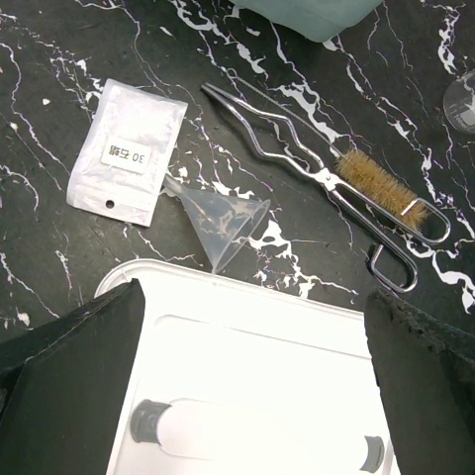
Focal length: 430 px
Would moving the gripper rightward in the image take it from the white packet at (121, 165) toward the funnel?

Yes.

Tapping the funnel on its right side as the camera sees it: will that move the funnel away from the white packet at (121, 165)?

No.

